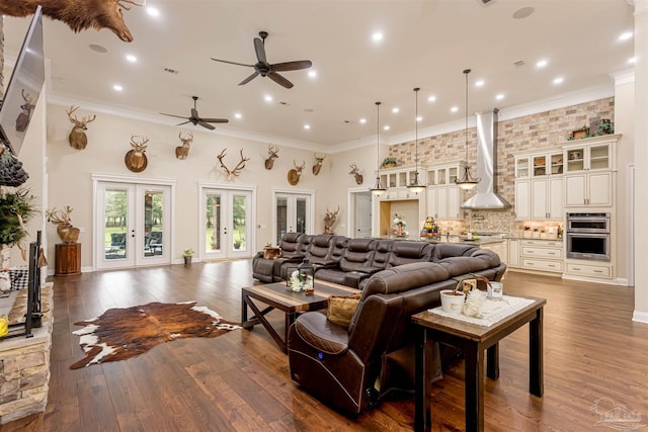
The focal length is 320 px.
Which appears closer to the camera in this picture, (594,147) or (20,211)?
(20,211)

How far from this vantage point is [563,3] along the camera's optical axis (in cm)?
391

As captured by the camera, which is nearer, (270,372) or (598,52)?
(270,372)

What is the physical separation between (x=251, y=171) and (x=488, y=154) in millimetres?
6721

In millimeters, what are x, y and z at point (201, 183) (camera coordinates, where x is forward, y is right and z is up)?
(8969, -3443, 914)

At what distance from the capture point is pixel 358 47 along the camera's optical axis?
4.93 meters

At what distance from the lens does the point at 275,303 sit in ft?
10.5

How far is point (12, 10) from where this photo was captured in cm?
240

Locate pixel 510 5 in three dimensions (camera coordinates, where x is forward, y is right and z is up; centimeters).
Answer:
(394, 232, 261)

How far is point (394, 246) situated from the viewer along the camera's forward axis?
5.07 m

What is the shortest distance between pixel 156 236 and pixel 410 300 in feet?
26.7

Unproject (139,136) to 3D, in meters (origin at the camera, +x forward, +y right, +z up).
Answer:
(7.99, -4.65, 2.01)

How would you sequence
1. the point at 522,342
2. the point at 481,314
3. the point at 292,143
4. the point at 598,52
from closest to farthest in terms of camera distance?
the point at 481,314 → the point at 522,342 → the point at 598,52 → the point at 292,143

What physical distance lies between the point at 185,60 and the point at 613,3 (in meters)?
6.07

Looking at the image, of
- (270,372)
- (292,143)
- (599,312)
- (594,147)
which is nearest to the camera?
(270,372)

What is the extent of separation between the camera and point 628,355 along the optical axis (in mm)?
3012

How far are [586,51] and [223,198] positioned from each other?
8.77 m

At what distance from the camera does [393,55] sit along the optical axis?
520cm

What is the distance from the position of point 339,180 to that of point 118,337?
902cm

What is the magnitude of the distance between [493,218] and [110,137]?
9.62 m

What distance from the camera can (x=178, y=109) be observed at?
7.83 meters

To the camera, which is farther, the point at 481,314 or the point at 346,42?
the point at 346,42

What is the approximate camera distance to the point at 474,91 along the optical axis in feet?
22.0
